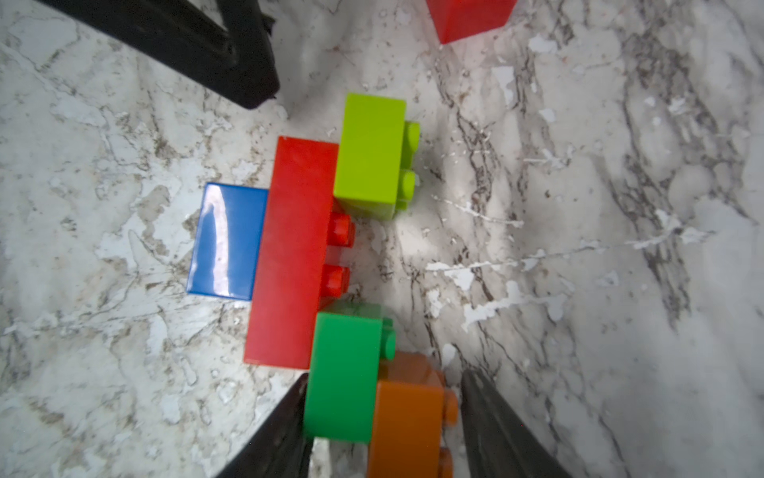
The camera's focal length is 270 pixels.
Query: Q: in the end effector's frame, how should the end effector translate to align with the green brick near (354, 339)? In millimetres, please.
Result: 9 mm to the left, 29 mm up
